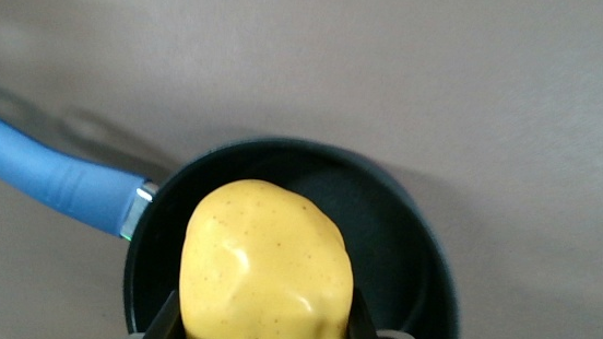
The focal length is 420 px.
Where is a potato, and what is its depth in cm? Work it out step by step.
Pixel: (263, 291)
Endpoints: (179, 297), (352, 297)
Apparent span = 352 - 179 = 173 px
Actual span ~ 5.5 cm
Distance from the camera = focal length * actual span / apparent span = 420 * 5.5 / 173 = 13.4 cm
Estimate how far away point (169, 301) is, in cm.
14.6
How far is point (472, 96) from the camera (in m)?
0.252
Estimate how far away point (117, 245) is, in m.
0.318
